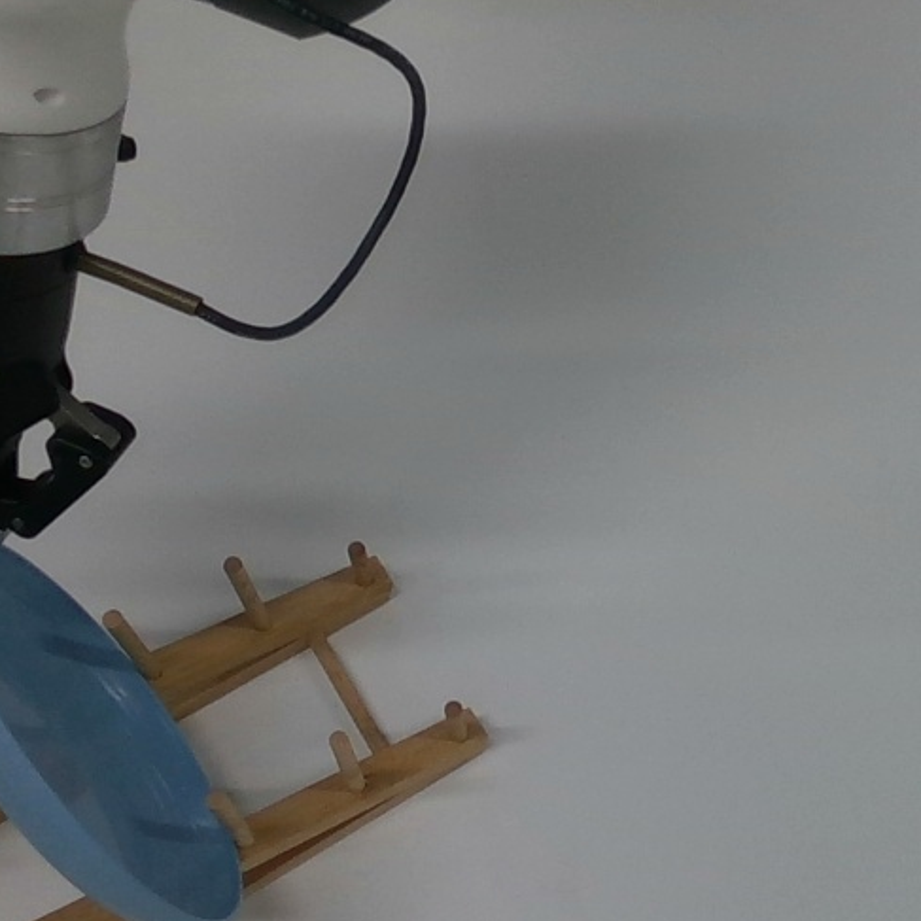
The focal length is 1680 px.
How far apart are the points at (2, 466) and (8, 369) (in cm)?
7.1
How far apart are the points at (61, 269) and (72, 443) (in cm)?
7.2
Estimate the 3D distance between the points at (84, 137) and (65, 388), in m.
0.124
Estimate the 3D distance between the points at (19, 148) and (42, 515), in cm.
17.0
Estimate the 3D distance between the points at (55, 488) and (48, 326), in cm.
7.1
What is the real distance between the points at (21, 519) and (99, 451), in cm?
5.1
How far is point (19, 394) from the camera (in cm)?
61.2
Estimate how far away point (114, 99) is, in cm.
54.6
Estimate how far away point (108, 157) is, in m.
0.557
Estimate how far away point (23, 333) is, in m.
0.585
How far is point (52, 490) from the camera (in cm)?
63.6
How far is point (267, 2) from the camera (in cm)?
59.5
